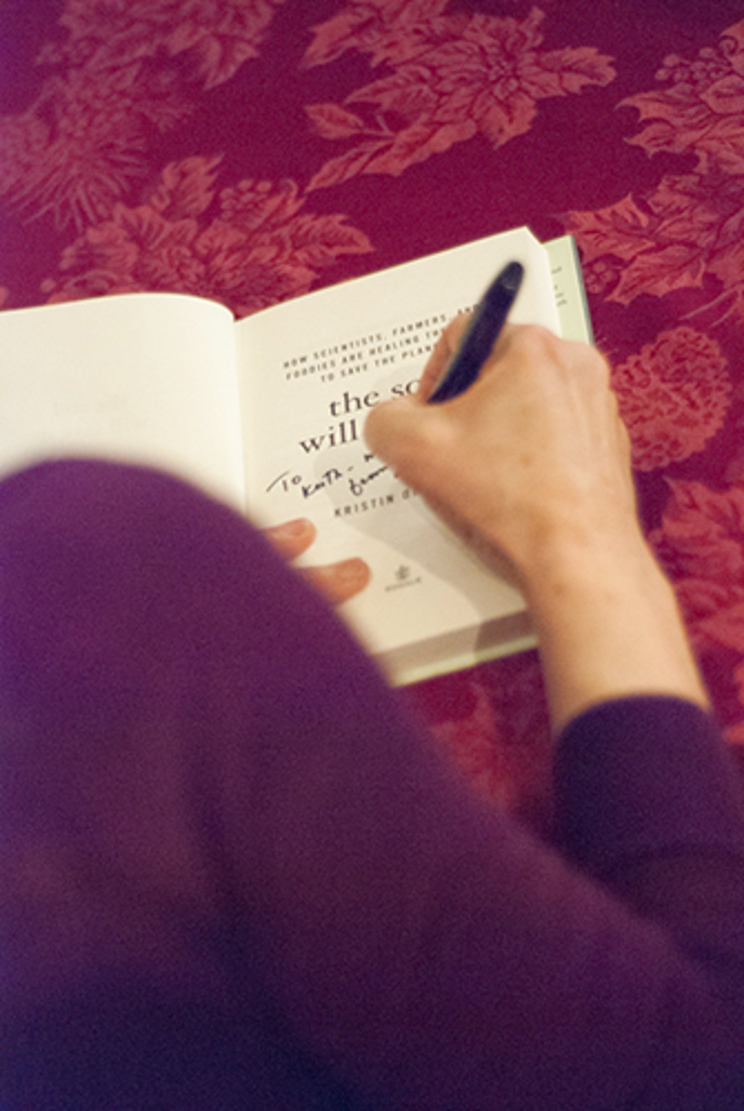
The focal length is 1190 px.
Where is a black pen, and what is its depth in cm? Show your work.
Position in the image: (480, 334)
Endpoints: (443, 401), (520, 263)
Span in pixels = sqrt((520 - 443)^2 + (401 - 263)^2) = 158 px
True span ≈ 8.1 cm
Depth = focal length * true span / span in pixels = 1190 * 8.1 / 158 = 61.0 cm
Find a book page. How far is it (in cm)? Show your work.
Position in the image: (329, 412)
Endpoints: (369, 647), (378, 274)
Span in pixels = sqrt((378 - 369)^2 + (647 - 274)^2) = 373 px
True span ≈ 21.5 cm
Depth = focal length * true span / span in pixels = 1190 * 21.5 / 373 = 68.6 cm
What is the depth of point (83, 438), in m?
0.69
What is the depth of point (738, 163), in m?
0.76
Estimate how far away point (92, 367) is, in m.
0.71
